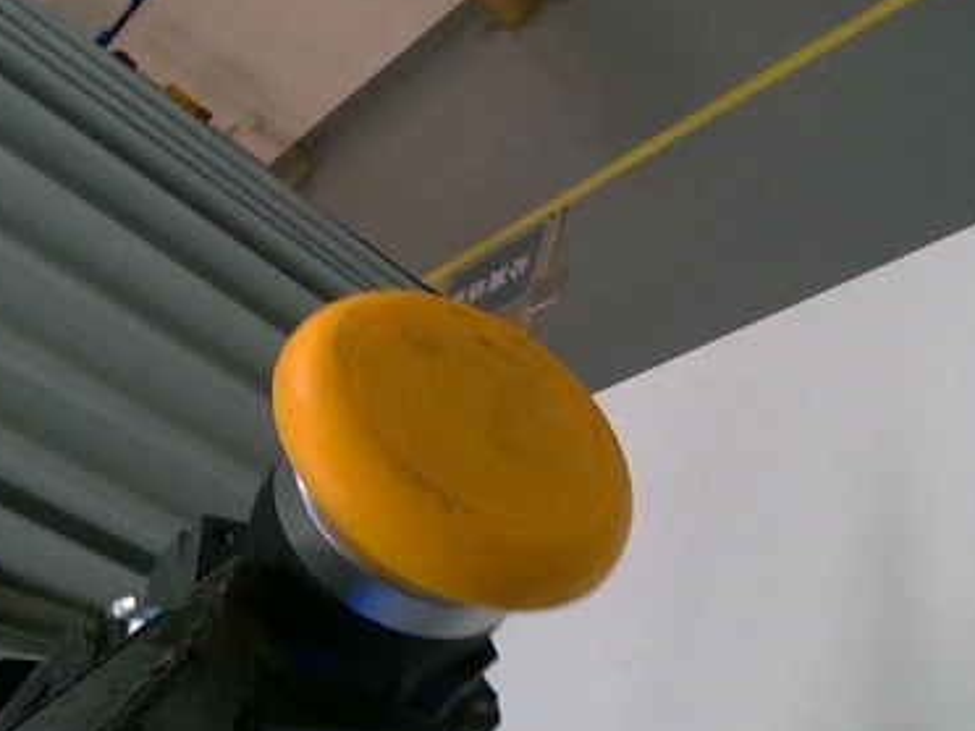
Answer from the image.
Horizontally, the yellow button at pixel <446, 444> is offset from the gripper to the left.
